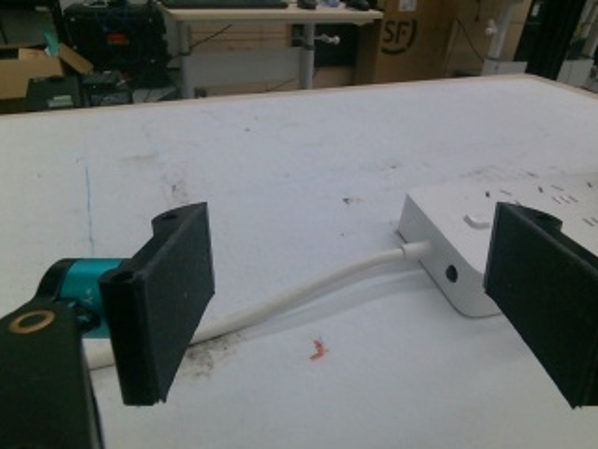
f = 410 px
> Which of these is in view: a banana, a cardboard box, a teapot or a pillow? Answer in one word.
Box
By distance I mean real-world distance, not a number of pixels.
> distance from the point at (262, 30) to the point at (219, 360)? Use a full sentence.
The straight-line distance between the point at (262, 30) and the point at (219, 360) is 94.5 in.
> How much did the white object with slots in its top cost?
The photo doesn't show its price, so I can't tell.
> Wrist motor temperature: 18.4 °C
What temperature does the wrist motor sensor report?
18.4 °C
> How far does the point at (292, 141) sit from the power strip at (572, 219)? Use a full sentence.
A string stretched from the power strip at (572, 219) to the point at (292, 141) would measure 9.5 in.
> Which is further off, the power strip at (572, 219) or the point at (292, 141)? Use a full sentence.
Between the point at (292, 141) and the power strip at (572, 219), the one that lies farther from the camera is the point at (292, 141).
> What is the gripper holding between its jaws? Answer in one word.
Nothing
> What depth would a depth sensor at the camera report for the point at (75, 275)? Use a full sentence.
From the viewpoint of this photo, the point at (75, 275) is 3.1 in away.
